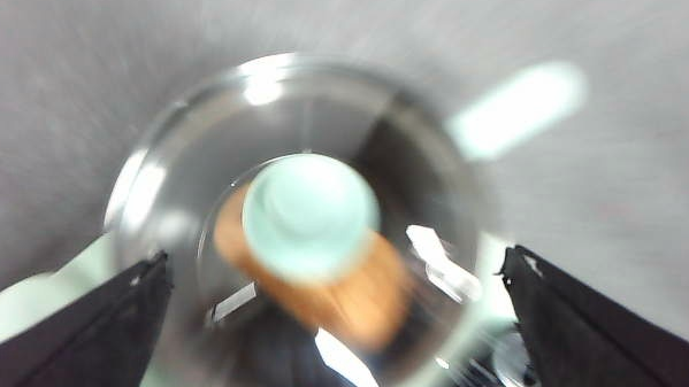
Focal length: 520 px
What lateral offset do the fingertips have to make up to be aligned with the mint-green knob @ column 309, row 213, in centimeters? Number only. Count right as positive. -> -1.1
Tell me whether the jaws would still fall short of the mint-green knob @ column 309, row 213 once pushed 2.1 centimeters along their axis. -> yes
